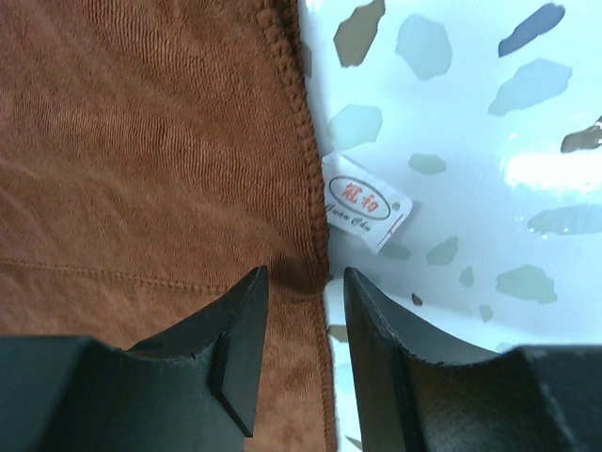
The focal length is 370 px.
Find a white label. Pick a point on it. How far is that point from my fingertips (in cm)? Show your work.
Where the fingertips would meet: at (305, 276), depth ~ 14.9 cm
White label: at (364, 206), depth ~ 13.6 cm
Forward = object depth - fingertip depth = 13.6 - 14.9 = -1.3 cm
Right of the fingertips ~ 2.2 cm
Down from the fingertips ~ -2.7 cm
Distance = sqrt(forward**2 + right**2 + down**2) = sqrt((-1.3)**2 + 2.2**2 + (-2.7)**2) = 3.7 cm
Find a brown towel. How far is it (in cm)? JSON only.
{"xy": [160, 162], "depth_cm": 15.0}
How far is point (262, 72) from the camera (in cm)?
12.3
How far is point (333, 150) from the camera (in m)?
0.130
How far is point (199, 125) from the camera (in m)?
0.139
